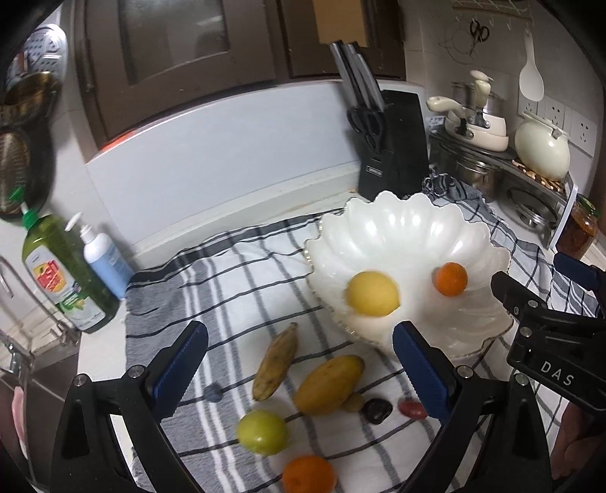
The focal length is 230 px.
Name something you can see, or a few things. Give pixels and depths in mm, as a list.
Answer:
- black knife block (394, 151): 369 mm
- yellow round fruit (373, 293): 245 mm
- green fruit (261, 431): 160 mm
- small orange (450, 278): 255 mm
- red date (412, 409): 175 mm
- white scalloped bowl (409, 242): 350 mm

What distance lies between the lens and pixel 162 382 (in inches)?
2.37

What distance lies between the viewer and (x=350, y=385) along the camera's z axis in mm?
189

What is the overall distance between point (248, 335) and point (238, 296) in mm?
69

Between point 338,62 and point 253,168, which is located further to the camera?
point 253,168

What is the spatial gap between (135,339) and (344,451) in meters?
0.322

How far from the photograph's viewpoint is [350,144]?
1.528ft

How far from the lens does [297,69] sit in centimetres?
36.9

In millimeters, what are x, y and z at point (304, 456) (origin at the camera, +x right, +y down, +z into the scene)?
(4, 181, 156)

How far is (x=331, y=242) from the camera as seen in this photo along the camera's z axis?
0.329m

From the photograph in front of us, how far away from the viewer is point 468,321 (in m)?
0.230

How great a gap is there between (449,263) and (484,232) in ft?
0.304

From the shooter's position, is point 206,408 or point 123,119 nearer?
point 206,408

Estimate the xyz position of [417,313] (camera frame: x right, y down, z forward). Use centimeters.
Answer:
(14.9, 7.0, 26.4)

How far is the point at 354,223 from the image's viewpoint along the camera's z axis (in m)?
0.354

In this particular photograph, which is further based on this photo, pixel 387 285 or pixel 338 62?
pixel 338 62

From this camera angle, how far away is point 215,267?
0.379 meters

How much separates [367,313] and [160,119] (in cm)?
44.1
